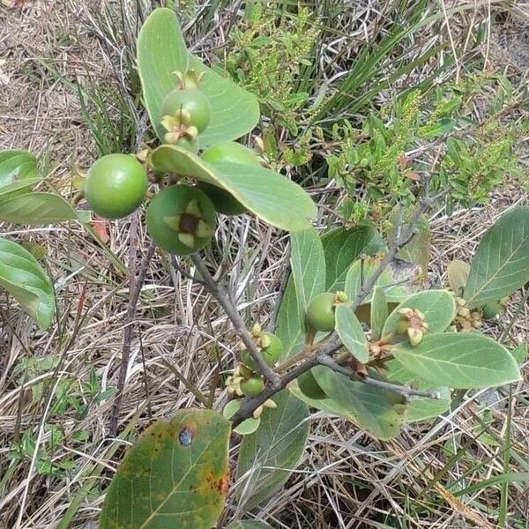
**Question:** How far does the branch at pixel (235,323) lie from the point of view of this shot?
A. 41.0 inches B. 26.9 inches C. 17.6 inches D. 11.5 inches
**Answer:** C. 17.6 inches

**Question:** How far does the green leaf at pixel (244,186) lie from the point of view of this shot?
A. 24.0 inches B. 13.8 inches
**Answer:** B. 13.8 inches

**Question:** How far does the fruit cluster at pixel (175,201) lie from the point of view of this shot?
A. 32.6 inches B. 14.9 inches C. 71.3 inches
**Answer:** B. 14.9 inches

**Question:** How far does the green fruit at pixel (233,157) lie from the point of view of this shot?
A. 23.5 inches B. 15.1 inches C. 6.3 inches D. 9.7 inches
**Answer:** B. 15.1 inches

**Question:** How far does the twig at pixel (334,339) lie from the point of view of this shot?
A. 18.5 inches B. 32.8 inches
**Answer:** A. 18.5 inches

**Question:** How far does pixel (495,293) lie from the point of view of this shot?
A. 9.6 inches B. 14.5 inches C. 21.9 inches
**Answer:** C. 21.9 inches

